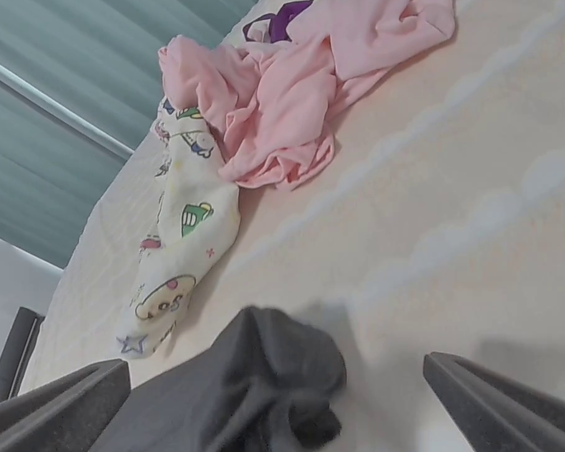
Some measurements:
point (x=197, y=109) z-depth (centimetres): 27.4
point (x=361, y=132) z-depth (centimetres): 21.7
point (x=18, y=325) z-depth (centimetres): 198.8
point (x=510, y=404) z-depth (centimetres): 6.0
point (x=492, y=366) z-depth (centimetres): 10.0
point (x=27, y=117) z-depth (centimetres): 145.2
